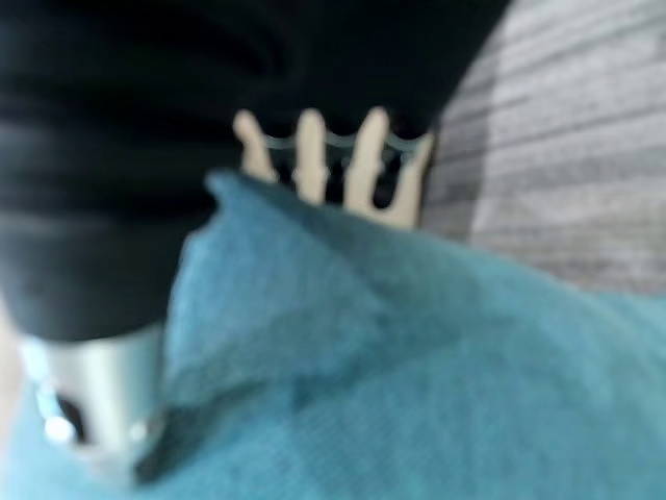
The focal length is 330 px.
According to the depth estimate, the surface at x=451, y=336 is 81mm from the camera.
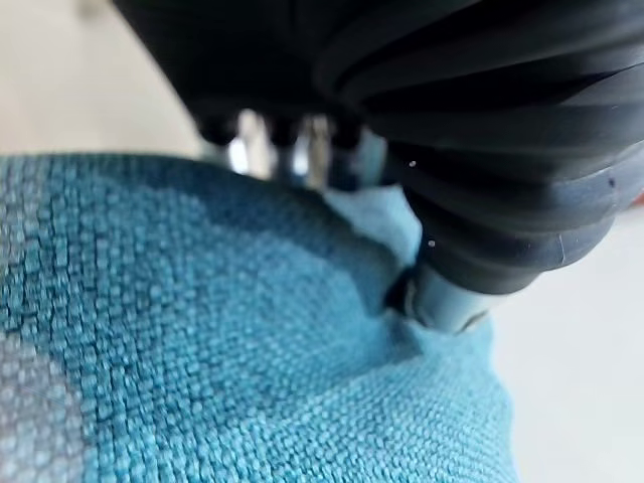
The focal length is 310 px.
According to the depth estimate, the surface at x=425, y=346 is 102mm from the camera.
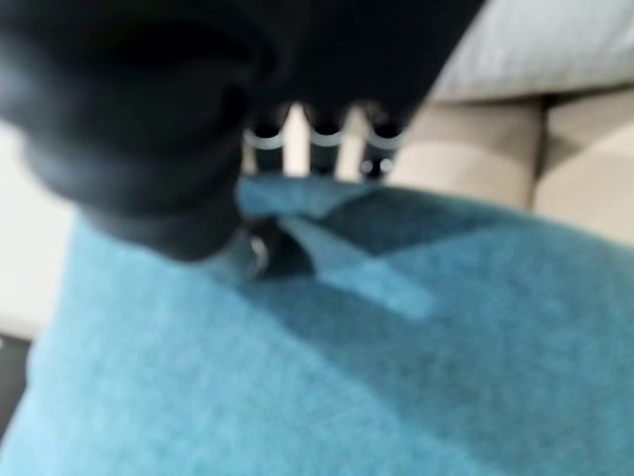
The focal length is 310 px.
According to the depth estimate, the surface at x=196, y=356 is 95mm from the camera.
